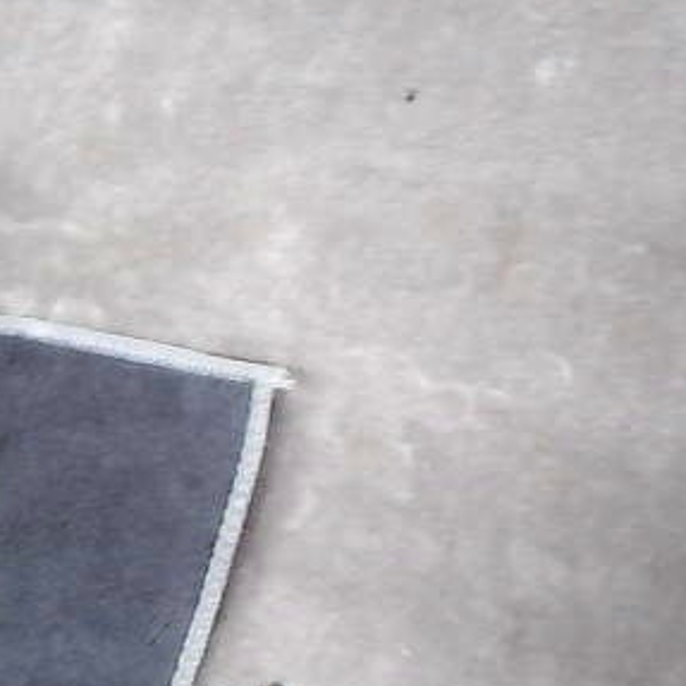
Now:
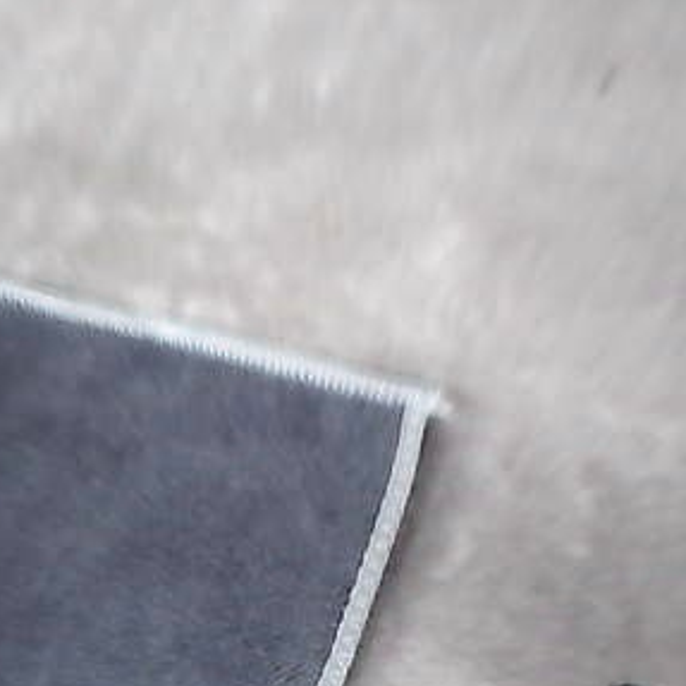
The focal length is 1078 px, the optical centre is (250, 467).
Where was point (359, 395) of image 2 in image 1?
[213, 376]
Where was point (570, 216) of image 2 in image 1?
[384, 213]
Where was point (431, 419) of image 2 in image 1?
[277, 393]
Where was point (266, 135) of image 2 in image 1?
[119, 148]
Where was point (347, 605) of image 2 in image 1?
[212, 558]
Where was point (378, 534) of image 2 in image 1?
[236, 494]
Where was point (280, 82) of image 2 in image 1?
[129, 101]
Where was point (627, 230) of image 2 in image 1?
[431, 223]
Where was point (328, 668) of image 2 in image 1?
[199, 612]
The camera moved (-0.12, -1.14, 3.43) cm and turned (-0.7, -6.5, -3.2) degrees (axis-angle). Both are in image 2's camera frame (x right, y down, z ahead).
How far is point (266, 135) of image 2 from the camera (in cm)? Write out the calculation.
In image 1: (119, 148)
Lens distortion: small
Corrected for the turn = (119, 148) rotated by (0.7, 6.5, 3.2) degrees = (260, 132)
Parallax in x = 260 − 266 = -6 px, too small to triangulate
Depth by eye ≈ 32.1 cm
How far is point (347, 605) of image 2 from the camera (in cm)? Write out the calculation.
In image 1: (212, 558)
Lens distortion: small
Corrected for the turn = (212, 558) rotated by (0.7, 6.5, 3.2) degrees = (330, 546)
Parallax in y = 546 − 605 = -59 px
Pixels from centre = 546 − 467 = 79 px
Depth = (focal length × move down − pixels from centre × move ahead) ÷ parallax = (1078 × (-1.14) − 79 × 3.43) ÷ (-59) = (-1228.92 − 270.97) ÷ (-59) = -1499.89 ÷ (-59) = 25.4 cm
